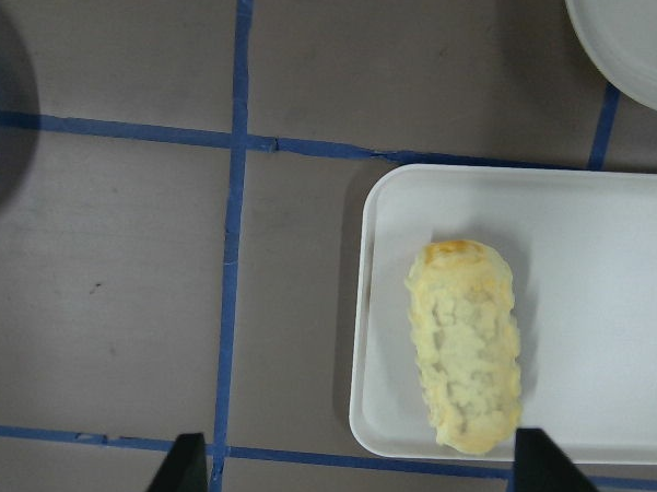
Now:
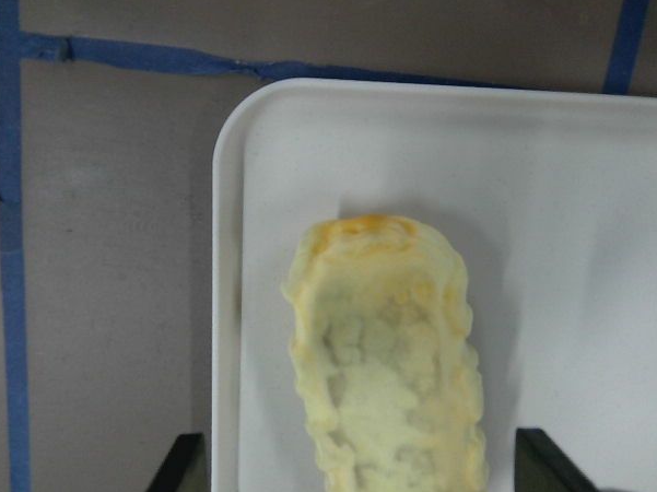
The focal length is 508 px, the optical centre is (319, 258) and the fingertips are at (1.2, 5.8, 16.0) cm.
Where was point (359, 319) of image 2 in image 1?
[453, 300]
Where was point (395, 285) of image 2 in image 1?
[474, 281]
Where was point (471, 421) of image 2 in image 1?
[513, 356]
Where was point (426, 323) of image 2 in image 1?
[491, 301]
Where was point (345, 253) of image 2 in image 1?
[444, 263]
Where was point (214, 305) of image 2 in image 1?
[359, 294]
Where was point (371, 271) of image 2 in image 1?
[460, 273]
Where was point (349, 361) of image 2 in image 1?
[446, 323]
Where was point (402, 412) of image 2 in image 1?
[475, 351]
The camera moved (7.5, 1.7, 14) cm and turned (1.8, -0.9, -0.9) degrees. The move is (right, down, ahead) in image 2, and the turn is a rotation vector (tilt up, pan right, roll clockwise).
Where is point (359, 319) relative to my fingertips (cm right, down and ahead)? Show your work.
In image 1: (453, 300)
Lens distortion: small
Corrected for the turn = (453, 300) rotated by (-1.8, 0.9, 0.9) degrees = (461, 319)
Disparity in x = 461 - 359 = 102 px
Pixels from centre = 461 - 319 = 142 px
Depth = (focal length × move right - pixels from centre × move ahead) / disparity = (508 × 7.5 - 142 × 14) / 102 = (3810 - 1988) / 102 = 1822 / 102 = 17.9 cm
Right of the camera = (x - centre x) × depth / focal length = (359 - 319) × 17.9 / 508 = 1.4 cm
Down from the camera = (y - centre y) × depth / focal length = (319 - 258) × 17.9 / 508 = 2.1 cm
From the fingertips = (right, down, depth) - fingertips = (1.4, 2.1, 17.9) - (1.2, 5.8, 16.0) = (0.2, -3.7, 1.9) cm
Is that point where the fingertips would close? no
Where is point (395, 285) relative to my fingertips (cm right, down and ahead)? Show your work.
In image 1: (474, 281)
Lens distortion: small
Corrected for the turn = (474, 281) rotated by (-1.8, 0.9, 0.9) degrees = (483, 300)
Disparity in x = 483 - 395 = 88 px
Pixels from centre = 483 - 319 = 164 px
Depth = (focal length × move right - pixels from centre × move ahead) / disparity = (508 × 7.5 - 164 × 14) / 88 = (3810 - 2296) / 88 = 1514 / 88 = 17.2 cm
Right of the camera = (x - centre x) × depth / focal length = (395 - 319) × 17.2 / 508 = 2.6 cm
Down from the camera = (y - centre y) × depth / focal length = (285 - 258) × 17.2 / 508 = 0.9 cm
From the fingertips = (right, down, depth) - fingertips = (2.6, 0.9, 17.2) - (1.2, 5.8, 16.0) = (1.4, -4.9, 1.2) cm
Is that point where the fingertips would close? no
